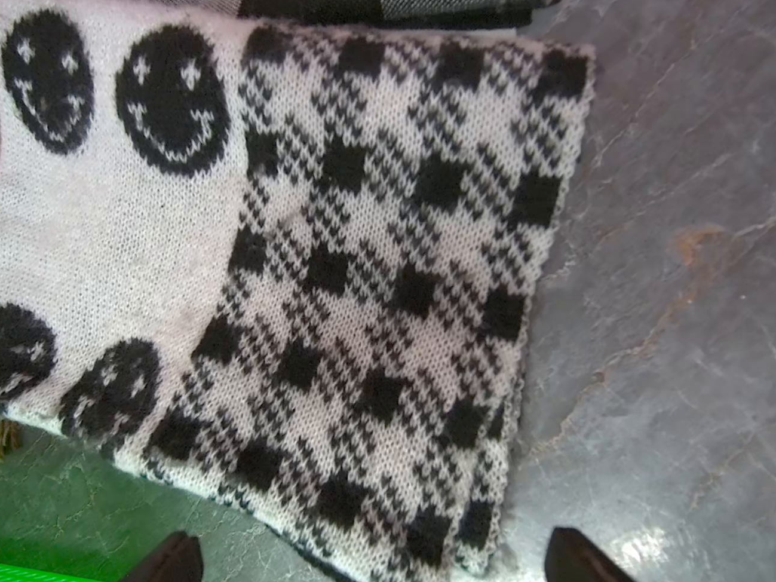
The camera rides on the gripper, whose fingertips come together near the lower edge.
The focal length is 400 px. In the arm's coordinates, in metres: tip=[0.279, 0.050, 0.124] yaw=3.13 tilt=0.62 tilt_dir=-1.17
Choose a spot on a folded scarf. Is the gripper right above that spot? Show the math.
Folded scarf: at (297, 254)
Where the gripper would land: (418, 483)
Offset right in the picture: about -0.053 m
Offset up in the picture: about 0.090 m
Picture right, in the arm's axes = (cos(yaw), sin(yaw)) = (cos(3.13), sin(3.13)) = (-1.000, 0.012)
Picture up, in the arm's axes = (-sin(yaw), cos(yaw)) = (-0.012, -1.000)
Move = offset right * picture right + offset up * picture up = -0.053 * (-1.000, 0.012) + 0.090 * (-0.012, -1.000) = (0.052, -0.091) m
Goal = tip + move = (0.279, 0.050) + (0.052, -0.091) = (0.331, -0.041) m
Distance to move = sqrt(0.052^2 + (-0.091)^2) = 0.105 m
Lined up (within 0.02 m)? 0.105 >= 0.02, so no
